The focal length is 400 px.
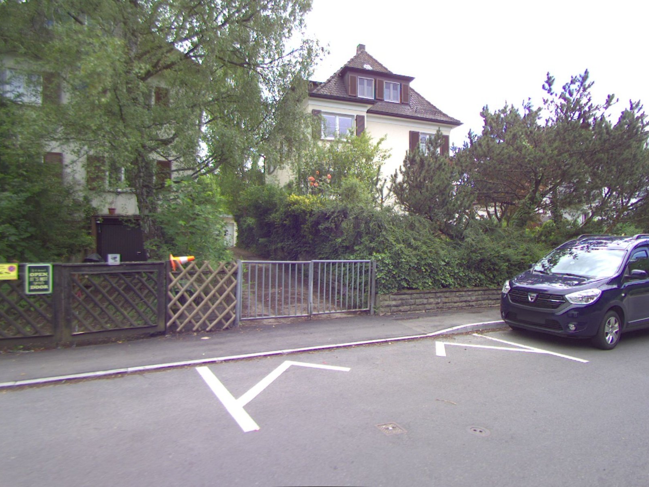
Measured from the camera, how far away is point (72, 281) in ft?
18.5

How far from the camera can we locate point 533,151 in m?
9.98

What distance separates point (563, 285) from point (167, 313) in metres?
6.21

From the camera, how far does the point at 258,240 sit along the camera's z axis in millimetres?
20209

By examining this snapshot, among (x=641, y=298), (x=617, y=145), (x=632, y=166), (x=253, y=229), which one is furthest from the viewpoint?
(x=253, y=229)

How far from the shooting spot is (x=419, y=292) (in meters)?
8.68

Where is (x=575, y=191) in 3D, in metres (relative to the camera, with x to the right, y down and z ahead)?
(6.87, -1.37, 10.94)

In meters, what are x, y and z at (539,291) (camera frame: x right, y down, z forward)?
(3.49, 0.75, 6.48)

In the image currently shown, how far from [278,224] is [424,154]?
24.0ft

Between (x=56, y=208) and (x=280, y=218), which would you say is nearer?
(x=56, y=208)

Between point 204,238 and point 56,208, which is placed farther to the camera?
point 56,208

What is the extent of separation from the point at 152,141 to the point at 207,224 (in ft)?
14.3

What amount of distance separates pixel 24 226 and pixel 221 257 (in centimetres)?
523

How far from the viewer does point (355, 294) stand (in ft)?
27.1

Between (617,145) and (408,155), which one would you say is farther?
(617,145)

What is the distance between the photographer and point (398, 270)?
8388 millimetres

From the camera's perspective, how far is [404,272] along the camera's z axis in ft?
27.9

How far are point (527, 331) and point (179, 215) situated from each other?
278 inches

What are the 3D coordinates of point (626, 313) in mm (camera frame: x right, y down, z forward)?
(4964, 1103, 6565)

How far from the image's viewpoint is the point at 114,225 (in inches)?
624

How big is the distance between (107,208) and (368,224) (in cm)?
1169

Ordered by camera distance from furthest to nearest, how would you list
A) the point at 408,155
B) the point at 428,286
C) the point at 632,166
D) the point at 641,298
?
the point at 632,166, the point at 408,155, the point at 428,286, the point at 641,298

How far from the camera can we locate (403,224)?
9837mm
